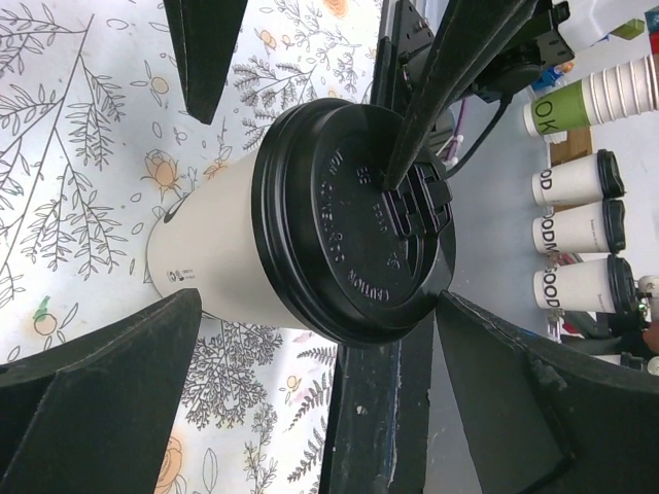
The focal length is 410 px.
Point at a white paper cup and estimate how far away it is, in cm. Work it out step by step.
Location: (587, 228)
Edge pixels: (579, 207), (579, 252)
Span in the image = 252 - 207 = 45 px
Real span ~ 7.2 cm
Depth = focal length * real span / span in the image = 410 * 7.2 / 45 = 65.6 cm
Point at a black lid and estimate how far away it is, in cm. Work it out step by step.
Location: (357, 257)
Edge pixels: (353, 104), (353, 345)
Span in the image = 345 - 104 = 241 px
Real span ~ 7.8 cm
Depth = focal length * real span / span in the image = 410 * 7.8 / 241 = 13.3 cm
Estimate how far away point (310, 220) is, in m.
0.11
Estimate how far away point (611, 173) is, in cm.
62.9
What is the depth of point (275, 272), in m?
0.12
